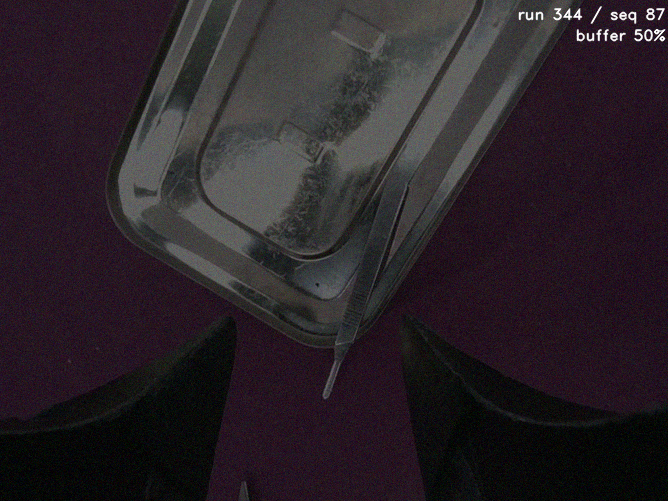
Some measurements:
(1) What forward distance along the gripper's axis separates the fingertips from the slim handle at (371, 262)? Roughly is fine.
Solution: About 0.06 m.
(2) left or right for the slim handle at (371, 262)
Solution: Right.
